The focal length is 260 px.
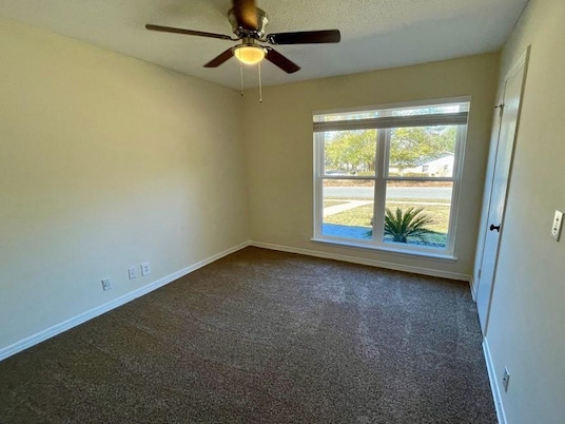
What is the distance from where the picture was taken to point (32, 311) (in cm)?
224

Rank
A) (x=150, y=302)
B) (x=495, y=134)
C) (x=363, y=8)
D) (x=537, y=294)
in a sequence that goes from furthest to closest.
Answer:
(x=150, y=302), (x=495, y=134), (x=363, y=8), (x=537, y=294)

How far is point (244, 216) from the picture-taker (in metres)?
4.28

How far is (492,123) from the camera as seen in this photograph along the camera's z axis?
243cm

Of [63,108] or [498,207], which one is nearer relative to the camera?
[498,207]

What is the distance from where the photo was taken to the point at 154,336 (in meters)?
2.25

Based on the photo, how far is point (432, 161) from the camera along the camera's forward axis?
9.59 ft

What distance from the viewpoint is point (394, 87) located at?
2885 mm

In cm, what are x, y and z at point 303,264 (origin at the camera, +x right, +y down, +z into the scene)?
(30, 72, 357)

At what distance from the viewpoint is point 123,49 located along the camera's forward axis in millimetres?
2504

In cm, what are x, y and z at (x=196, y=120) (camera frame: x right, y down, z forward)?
(-104, -112, 337)

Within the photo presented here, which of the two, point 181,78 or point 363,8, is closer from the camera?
point 363,8

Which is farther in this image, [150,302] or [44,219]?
[150,302]

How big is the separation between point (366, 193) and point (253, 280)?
1.81m

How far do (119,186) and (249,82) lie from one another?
80.1 inches

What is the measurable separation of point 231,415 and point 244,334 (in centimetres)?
70

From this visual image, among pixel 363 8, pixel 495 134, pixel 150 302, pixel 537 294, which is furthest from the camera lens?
pixel 150 302

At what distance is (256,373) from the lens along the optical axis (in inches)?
70.2

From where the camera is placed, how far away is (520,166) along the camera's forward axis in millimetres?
1483

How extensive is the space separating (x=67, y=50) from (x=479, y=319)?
4096mm

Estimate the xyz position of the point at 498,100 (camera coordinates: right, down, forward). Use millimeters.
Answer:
(1990, -1021, 2277)

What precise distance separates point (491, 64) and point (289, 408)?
133 inches

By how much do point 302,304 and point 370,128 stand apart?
218 centimetres
